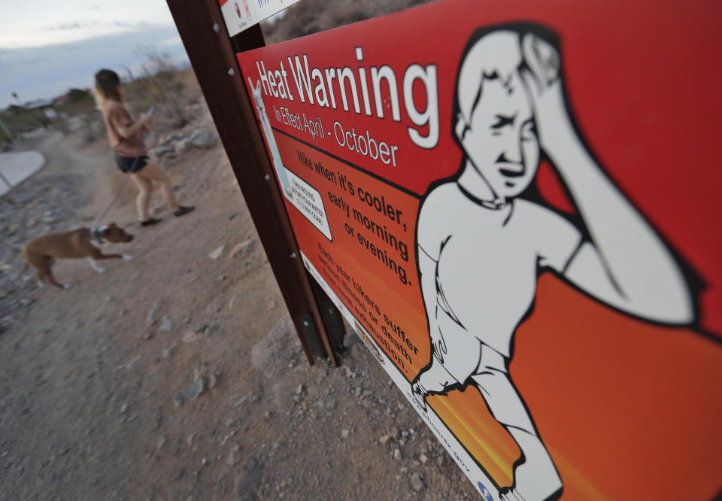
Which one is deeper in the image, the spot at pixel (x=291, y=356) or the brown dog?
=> brown dog
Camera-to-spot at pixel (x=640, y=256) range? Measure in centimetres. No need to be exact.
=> 84
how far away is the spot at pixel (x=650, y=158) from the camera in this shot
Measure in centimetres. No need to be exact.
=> 81
